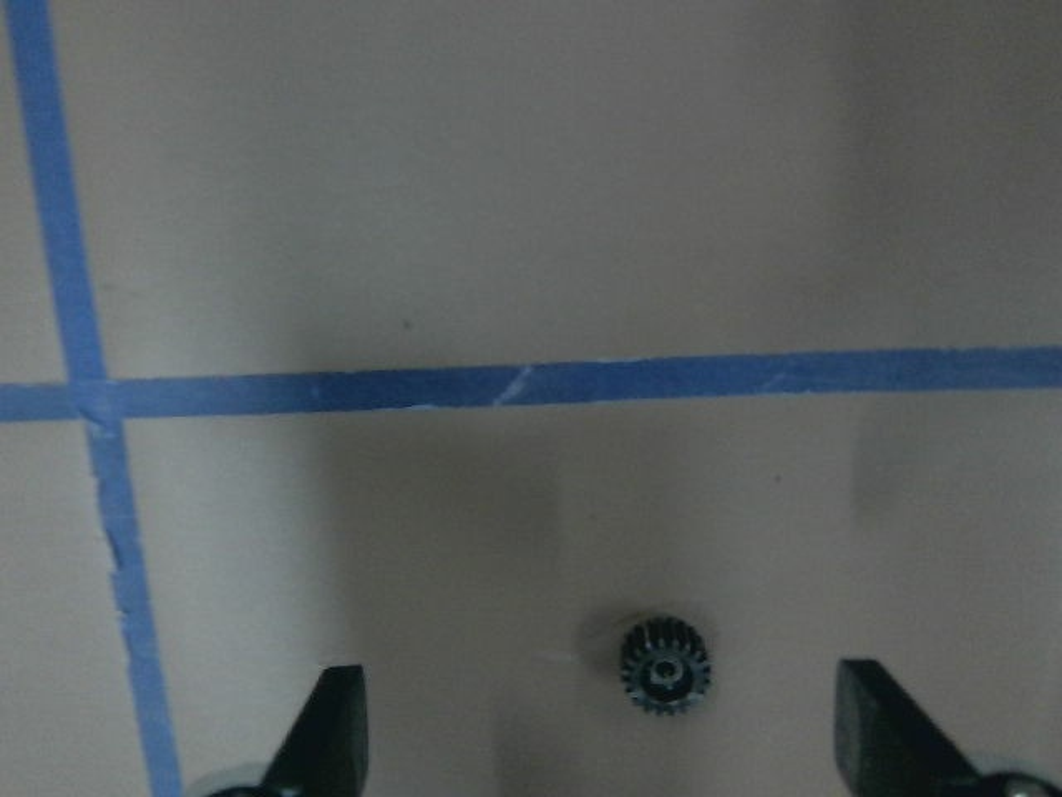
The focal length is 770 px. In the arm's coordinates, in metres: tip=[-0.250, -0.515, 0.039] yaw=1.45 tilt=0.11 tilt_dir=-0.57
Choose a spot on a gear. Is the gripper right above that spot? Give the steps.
Gear: at (666, 668)
Going straight down, the gripper lands at: (592, 598)
Gap right in the image ≈ 0.019 m
Gap up in the image ≈ -0.016 m
Image right, in the arm's axes = (cos(yaw), sin(yaw)) = (cos(1.45), sin(1.45)) = (0.121, 0.993)
Image up, in the arm's axes = (-sin(yaw), cos(yaw)) = (-0.993, 0.121)
Move = gap right * image right + gap up * image up = 0.019 * (0.121, 0.993) + (-0.016) * (-0.993, 0.121) = (0.018, 0.017) m
Target = tip + move = (-0.250, -0.515) + (0.018, 0.017) = (-0.232, -0.498) m
Length of the move = sqrt(0.018^2 + 0.017^2) = 0.025 m
Lined up (within 0.02 m)? 0.025 >= 0.02, so no
